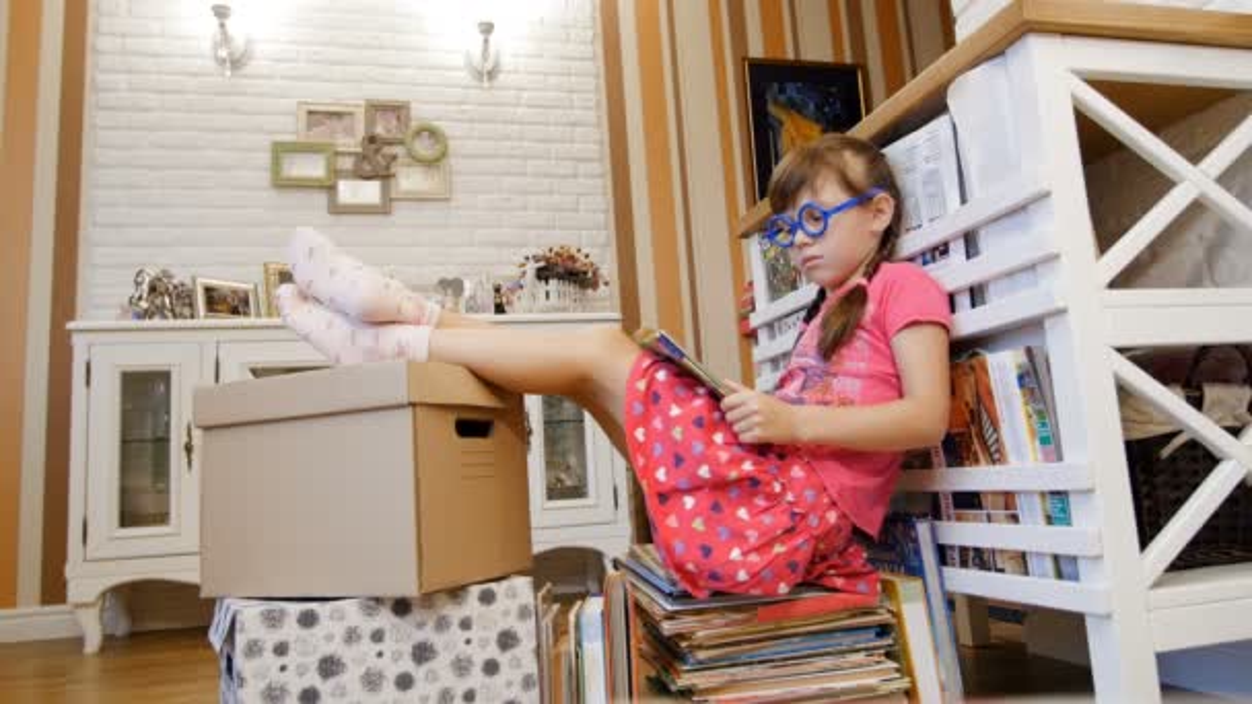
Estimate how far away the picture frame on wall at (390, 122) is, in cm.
322.3
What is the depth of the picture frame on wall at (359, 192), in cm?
315.4
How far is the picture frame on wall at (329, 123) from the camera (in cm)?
318.0
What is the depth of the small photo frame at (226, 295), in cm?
285.2
